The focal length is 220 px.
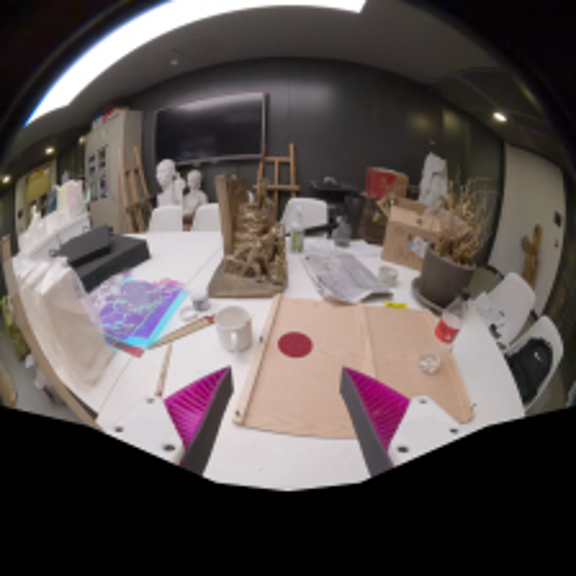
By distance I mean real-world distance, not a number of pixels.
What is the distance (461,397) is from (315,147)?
8.482 feet

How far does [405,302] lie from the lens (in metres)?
0.75

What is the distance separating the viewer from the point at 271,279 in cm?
75.5

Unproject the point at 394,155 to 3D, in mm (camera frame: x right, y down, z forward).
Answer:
(1253, -1562, 2115)

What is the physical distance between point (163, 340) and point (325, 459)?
1.642ft

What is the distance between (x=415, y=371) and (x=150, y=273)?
1053mm

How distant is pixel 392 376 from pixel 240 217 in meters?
0.74

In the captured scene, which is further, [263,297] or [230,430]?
[263,297]

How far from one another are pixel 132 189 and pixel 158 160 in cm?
49.5

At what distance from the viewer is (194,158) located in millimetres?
2198

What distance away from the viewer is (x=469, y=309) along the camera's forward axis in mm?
706

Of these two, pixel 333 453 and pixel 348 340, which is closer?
pixel 333 453

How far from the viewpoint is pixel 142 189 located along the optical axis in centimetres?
235.4

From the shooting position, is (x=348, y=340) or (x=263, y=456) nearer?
(x=263, y=456)

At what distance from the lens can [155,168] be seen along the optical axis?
225.7 cm

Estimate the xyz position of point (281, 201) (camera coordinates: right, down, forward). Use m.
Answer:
(-0.093, -1.006, 2.534)

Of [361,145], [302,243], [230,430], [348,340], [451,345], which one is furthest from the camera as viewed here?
[361,145]

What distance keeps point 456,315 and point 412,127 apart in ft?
9.02

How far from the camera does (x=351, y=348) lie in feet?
1.85

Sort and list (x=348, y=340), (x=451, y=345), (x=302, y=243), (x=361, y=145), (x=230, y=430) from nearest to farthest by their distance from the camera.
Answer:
1. (x=230, y=430)
2. (x=451, y=345)
3. (x=348, y=340)
4. (x=302, y=243)
5. (x=361, y=145)

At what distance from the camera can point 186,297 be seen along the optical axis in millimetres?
723

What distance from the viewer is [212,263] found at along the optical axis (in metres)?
0.95

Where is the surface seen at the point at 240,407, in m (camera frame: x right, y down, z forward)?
(-0.096, 0.238, 0.389)
